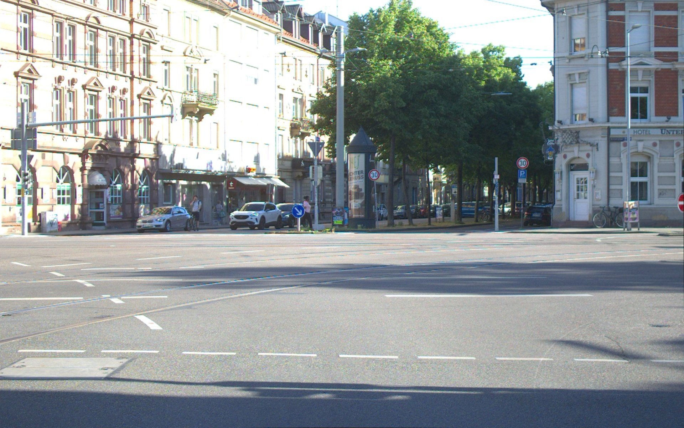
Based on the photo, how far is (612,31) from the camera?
189 ft

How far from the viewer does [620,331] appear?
13.1 metres

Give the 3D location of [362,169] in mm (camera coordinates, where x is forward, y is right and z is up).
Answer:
(65260, 1241, 2149)

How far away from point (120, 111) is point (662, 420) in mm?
64861

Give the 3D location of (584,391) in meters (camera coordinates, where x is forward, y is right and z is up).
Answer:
(9.30, 1.87, -1.37)

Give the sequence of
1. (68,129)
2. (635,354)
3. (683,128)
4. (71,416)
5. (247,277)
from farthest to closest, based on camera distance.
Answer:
(68,129)
(683,128)
(247,277)
(635,354)
(71,416)

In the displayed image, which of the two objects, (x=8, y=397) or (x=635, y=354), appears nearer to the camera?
(x=8, y=397)

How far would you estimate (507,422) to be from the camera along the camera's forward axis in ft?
26.4

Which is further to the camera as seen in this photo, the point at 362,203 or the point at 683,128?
the point at 362,203

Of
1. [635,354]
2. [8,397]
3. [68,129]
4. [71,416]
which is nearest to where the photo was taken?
[71,416]

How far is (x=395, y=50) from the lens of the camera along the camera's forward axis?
6825 cm

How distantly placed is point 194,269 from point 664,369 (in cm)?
1293

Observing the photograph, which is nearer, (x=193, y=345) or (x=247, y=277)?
(x=193, y=345)

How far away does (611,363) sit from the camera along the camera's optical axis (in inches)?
428

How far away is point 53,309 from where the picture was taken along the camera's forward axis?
48.7 ft

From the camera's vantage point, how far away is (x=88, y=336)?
12.0 m

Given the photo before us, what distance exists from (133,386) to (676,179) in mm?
51682

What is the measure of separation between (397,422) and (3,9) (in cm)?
5456

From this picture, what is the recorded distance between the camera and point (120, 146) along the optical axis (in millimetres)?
69671

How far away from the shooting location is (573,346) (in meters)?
11.9

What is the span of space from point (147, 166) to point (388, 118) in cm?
1564

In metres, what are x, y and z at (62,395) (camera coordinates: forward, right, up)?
(8.68, -1.97, -1.31)

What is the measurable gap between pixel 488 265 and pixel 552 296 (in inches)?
249
